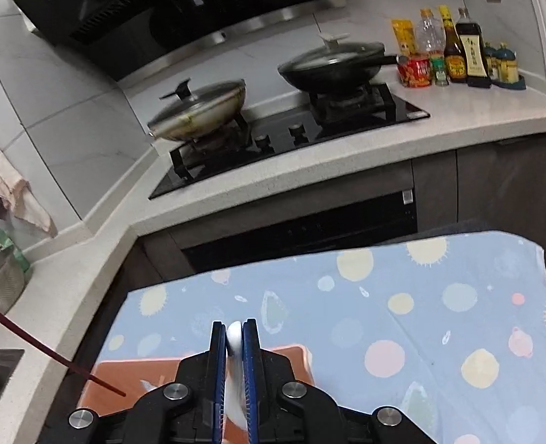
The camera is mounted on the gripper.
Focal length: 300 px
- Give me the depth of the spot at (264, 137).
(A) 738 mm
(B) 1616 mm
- A
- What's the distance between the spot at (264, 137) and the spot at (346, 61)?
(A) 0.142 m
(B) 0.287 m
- B
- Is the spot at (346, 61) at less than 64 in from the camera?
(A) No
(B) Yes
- B
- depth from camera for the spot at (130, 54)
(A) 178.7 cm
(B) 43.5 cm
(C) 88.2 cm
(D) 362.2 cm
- C
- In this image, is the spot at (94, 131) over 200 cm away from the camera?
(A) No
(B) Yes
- A
